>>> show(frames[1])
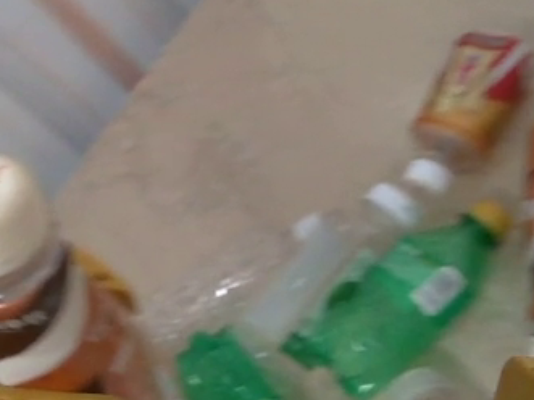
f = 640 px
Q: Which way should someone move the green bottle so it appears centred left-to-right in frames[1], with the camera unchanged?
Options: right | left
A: left
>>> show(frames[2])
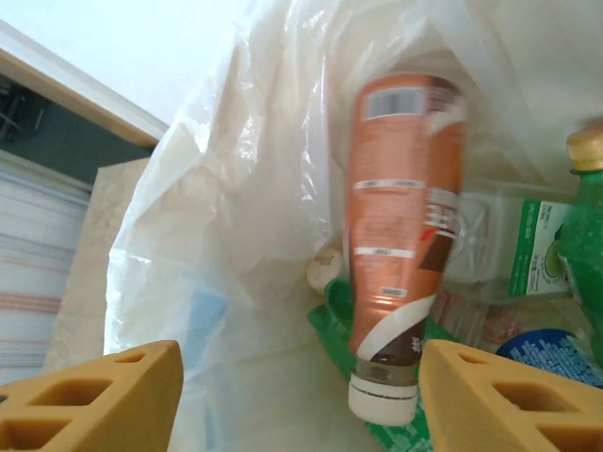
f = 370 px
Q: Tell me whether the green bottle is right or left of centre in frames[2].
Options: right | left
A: right
